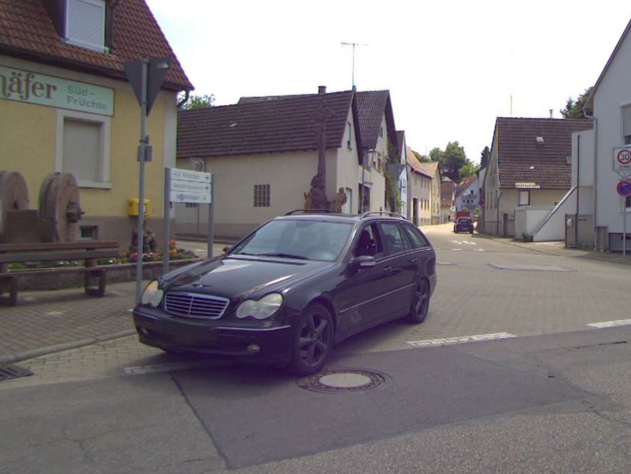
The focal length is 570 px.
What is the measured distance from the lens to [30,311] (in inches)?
299

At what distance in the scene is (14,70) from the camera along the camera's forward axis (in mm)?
14160

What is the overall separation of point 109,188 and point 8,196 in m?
5.09

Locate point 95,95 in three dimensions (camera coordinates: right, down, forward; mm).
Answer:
(-5657, -3555, 15532)

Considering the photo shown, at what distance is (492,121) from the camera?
46.5 meters

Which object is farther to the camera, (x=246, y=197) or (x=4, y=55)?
(x=246, y=197)

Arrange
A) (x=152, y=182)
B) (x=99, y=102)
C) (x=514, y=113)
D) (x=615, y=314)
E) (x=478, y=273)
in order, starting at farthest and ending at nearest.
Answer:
(x=514, y=113)
(x=152, y=182)
(x=99, y=102)
(x=478, y=273)
(x=615, y=314)

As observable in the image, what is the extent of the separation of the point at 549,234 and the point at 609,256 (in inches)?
602

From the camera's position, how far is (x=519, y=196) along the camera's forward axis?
1670 inches

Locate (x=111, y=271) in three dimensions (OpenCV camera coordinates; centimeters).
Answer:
(-348, 55, 1047)

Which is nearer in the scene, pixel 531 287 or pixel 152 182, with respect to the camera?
pixel 531 287

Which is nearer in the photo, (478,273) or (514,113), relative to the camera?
(478,273)

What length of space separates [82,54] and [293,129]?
1222cm

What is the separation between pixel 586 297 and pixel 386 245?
475cm

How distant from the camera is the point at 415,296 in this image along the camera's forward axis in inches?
300

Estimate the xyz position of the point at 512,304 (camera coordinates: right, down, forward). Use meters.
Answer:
(3.10, 1.03, 8.67)

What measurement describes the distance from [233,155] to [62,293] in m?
19.2

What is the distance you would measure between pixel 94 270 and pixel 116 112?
27.0 feet

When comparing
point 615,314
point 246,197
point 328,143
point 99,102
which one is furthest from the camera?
point 246,197

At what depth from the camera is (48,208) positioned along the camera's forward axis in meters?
10.5

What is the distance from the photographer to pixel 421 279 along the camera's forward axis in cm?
775

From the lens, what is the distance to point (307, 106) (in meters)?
27.1

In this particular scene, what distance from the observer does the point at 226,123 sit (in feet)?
96.0
